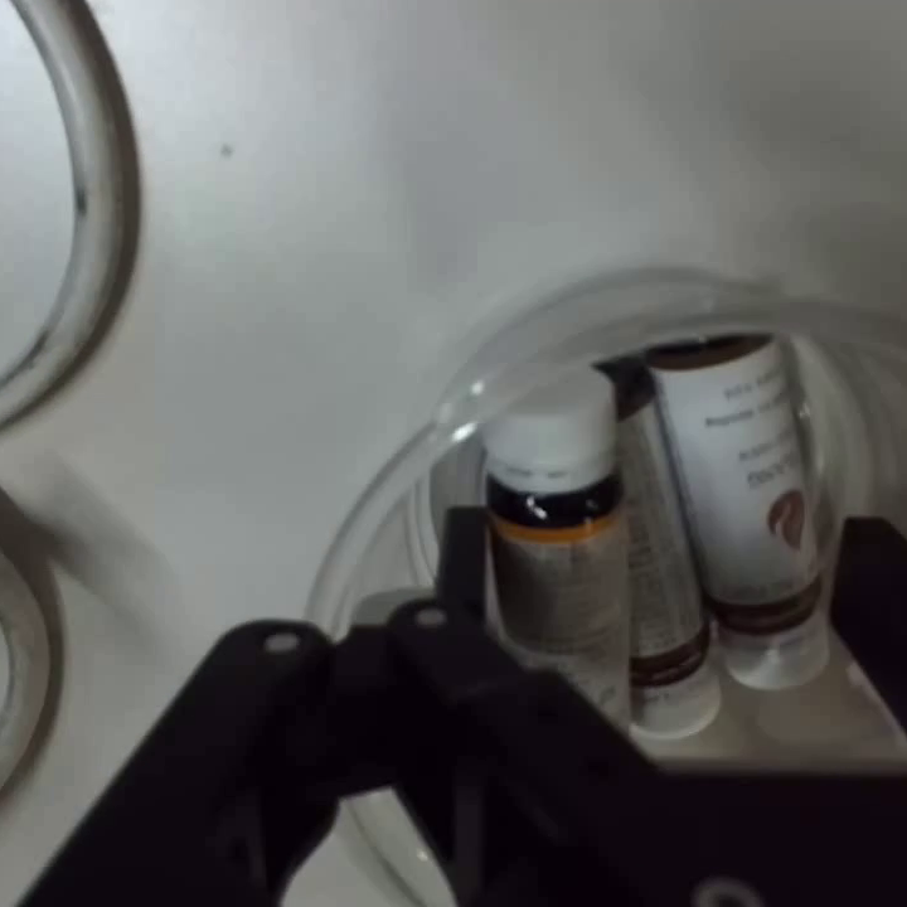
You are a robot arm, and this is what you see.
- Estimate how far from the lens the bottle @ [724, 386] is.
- 15.8 centimeters
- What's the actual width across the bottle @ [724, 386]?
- 2.2 centimeters
